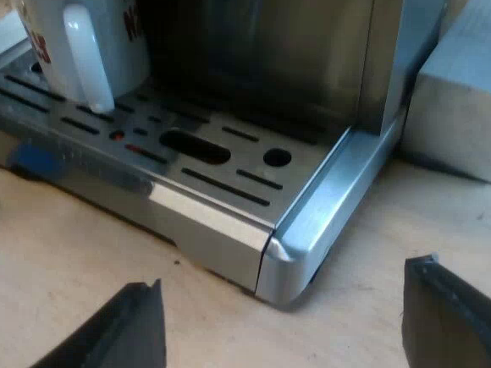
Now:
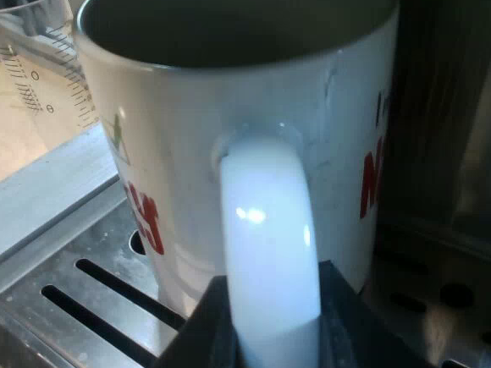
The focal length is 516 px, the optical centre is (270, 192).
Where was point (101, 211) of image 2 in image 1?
[14, 56]
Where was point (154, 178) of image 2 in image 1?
[36, 20]
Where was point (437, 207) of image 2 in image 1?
[175, 49]
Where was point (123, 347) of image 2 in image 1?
[30, 106]
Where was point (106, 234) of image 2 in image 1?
[18, 66]
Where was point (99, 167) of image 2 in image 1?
[11, 36]
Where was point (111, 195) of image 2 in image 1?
[19, 49]
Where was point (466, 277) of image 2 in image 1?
[185, 78]
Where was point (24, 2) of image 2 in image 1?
out of view
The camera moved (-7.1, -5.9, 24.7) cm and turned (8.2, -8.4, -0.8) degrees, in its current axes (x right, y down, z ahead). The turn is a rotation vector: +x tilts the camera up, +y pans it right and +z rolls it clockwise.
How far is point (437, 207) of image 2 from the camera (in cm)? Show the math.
Match in image 1: (175, 49)
Lens distortion: small
Without the rotation = (175, 49) rotated by (-8.2, 8.4, 0.8) degrees = (255, 127)
Disparity in x = 255 − 437 = -182 px
Pixels from centre = 255 − 270 = -15 px
Depth = (focal length × move right − pixels from centre × move ahead) / disparity = (516 × (-7.1) − (-15) × 24.7) / (-182) = (-3663.6 − (-370.5)) / (-182) = -3293.1 / (-182) = 18.1 cm
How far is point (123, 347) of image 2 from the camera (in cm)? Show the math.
Match in image 1: (30, 106)
Lens distortion: small
Without the rotation = (30, 106) rotated by (-8.2, 8.4, 0.8) degrees = (120, 181)
Disparity in y = 181 − 347 = -166 px
Pixels from centre = 181 − 192 = -11 px
Depth = (focal length × move down − pixels from centre × move ahead) / disparity = (516 × (-5.9) − (-11) × 24.7) / (-166) = (-3044.4 − (-271.7)) / (-166) = -2772.7 / (-166) = 16.7 cm
